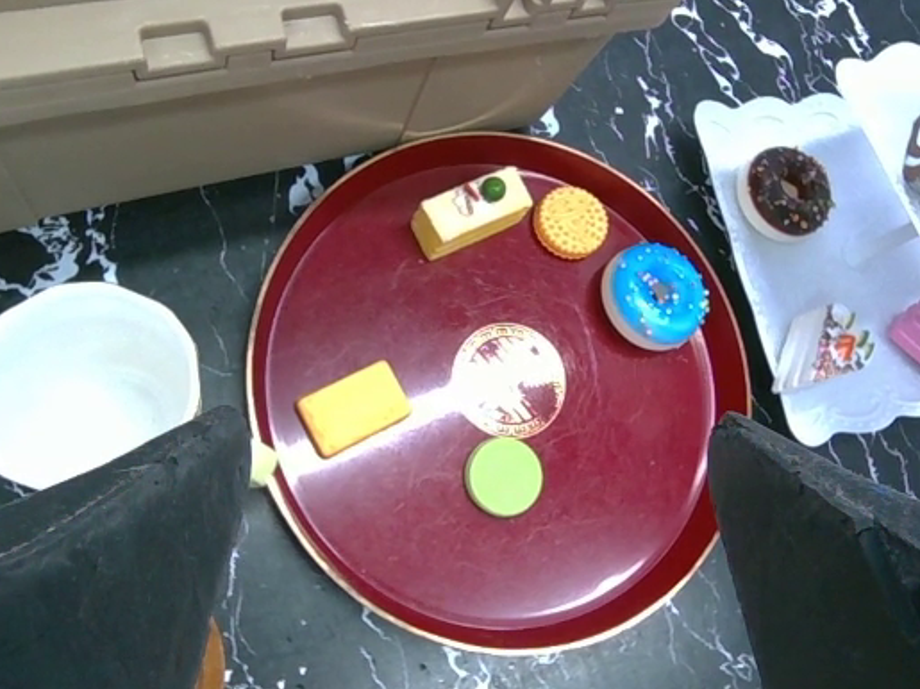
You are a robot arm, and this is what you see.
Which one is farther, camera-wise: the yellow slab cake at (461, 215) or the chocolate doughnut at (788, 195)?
The chocolate doughnut

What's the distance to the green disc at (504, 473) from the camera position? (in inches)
17.2in

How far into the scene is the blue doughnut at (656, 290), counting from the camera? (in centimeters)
47.7cm

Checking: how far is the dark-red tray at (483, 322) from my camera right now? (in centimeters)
46.6cm

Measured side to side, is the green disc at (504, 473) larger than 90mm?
No

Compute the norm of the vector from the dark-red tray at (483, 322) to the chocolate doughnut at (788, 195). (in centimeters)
23.8cm

